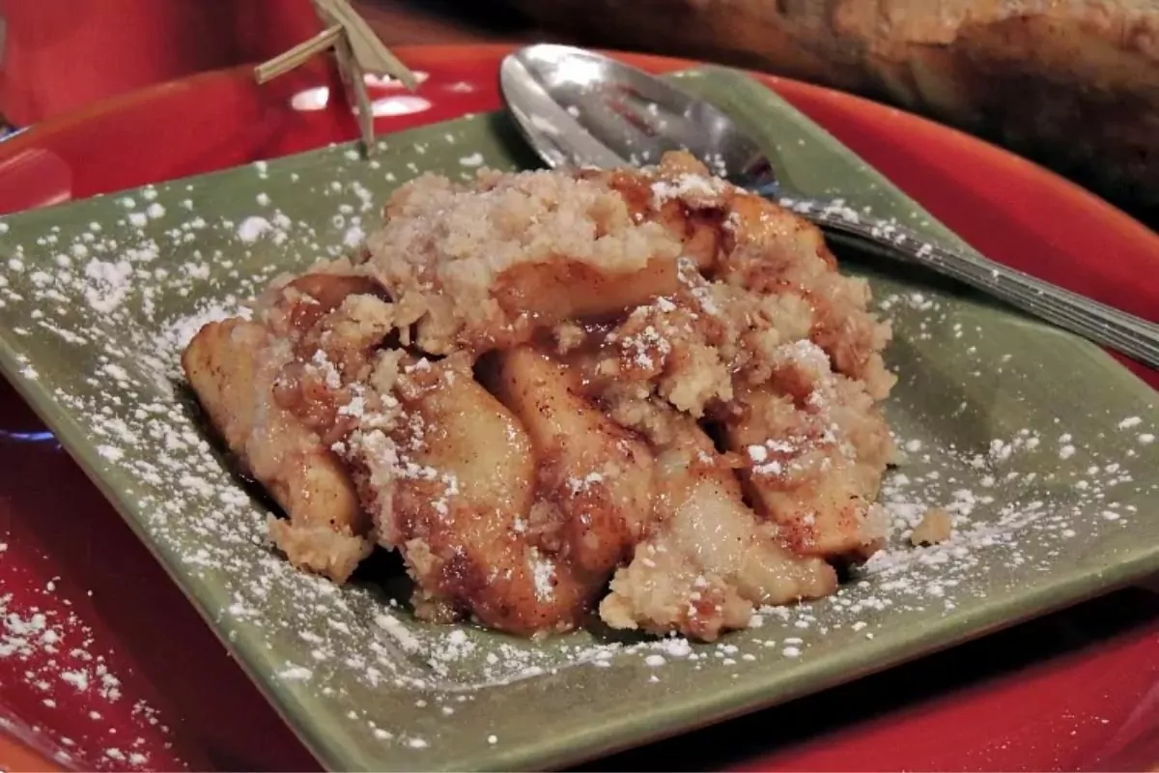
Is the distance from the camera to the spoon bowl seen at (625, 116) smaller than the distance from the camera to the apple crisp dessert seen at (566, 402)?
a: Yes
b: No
b

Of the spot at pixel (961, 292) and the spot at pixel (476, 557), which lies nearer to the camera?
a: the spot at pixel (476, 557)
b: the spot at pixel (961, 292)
a

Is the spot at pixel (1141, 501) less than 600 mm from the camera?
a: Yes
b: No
a

